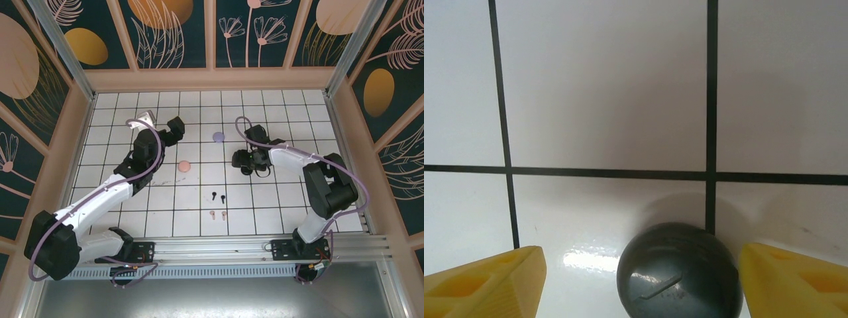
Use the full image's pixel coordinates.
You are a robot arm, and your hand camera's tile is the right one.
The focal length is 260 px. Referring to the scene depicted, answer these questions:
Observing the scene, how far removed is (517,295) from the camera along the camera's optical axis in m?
0.074

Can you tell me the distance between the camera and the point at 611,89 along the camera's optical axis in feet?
0.368

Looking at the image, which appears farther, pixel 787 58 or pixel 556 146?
pixel 556 146

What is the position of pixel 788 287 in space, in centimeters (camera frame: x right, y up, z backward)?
(3.8, -3.1, -6.4)

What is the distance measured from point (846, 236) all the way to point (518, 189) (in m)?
0.144

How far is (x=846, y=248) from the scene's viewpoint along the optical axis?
0.314ft

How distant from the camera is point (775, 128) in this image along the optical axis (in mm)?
97

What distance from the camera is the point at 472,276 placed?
0.231 feet

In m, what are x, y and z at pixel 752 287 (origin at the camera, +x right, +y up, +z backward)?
(0.038, -0.040, -0.084)

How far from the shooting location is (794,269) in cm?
7.0

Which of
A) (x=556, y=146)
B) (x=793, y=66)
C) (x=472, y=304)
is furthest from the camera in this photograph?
(x=556, y=146)

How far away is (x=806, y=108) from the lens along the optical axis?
9.3 centimetres

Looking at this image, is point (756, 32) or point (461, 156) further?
point (461, 156)

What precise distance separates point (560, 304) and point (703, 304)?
8.0cm

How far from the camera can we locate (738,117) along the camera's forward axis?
0.099 meters

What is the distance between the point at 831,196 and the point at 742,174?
3.1 cm

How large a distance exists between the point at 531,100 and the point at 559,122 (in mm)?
18

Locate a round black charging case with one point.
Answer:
(680,272)
